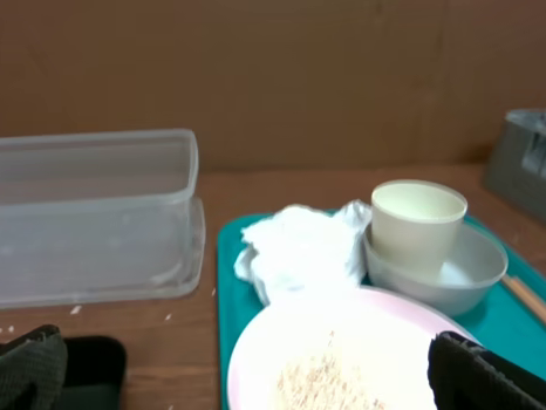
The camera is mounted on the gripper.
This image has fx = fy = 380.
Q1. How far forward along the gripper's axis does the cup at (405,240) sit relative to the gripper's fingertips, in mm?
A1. 203 millimeters or so.

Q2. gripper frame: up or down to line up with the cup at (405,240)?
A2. Go down.

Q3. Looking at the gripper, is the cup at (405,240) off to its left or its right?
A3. Confirmed: right.

